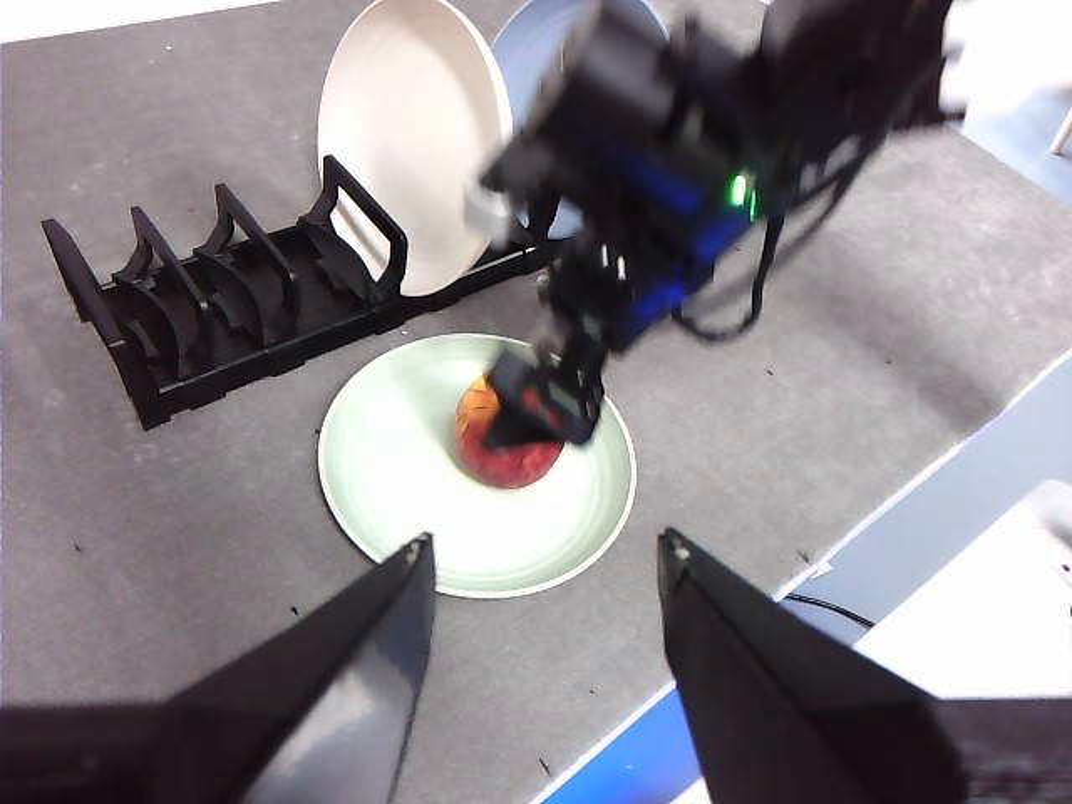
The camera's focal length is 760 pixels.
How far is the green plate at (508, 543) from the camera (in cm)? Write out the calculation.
Physical size ≈ 19.9 cm
Edges: (346, 384), (601, 554)
Apparent size = √((601 - 346)² + (554 - 384)²) = 306 px
Distance from the camera = focal length · physical size / apparent size = 760 · 19.9 / 306 = 49.4 cm
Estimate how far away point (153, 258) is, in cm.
54.2
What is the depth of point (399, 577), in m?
0.11
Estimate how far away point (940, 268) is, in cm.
72.8
